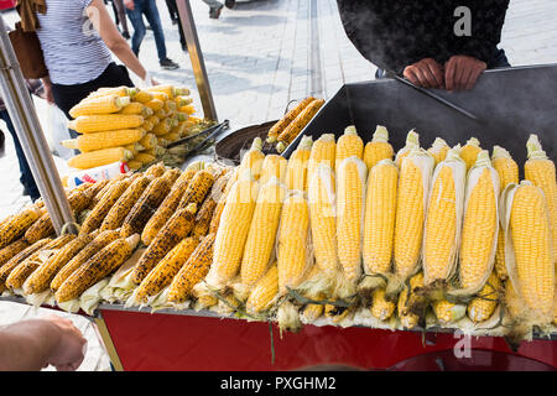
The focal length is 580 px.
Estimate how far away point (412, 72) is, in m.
1.11
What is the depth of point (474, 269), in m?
0.75
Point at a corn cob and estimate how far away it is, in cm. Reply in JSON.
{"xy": [410, 214], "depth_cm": 78.6}
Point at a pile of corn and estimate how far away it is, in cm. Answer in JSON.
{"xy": [129, 125], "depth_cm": 137.0}
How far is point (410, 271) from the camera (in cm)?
77.6
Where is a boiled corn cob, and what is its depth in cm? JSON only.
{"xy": [479, 225], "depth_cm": 76.1}
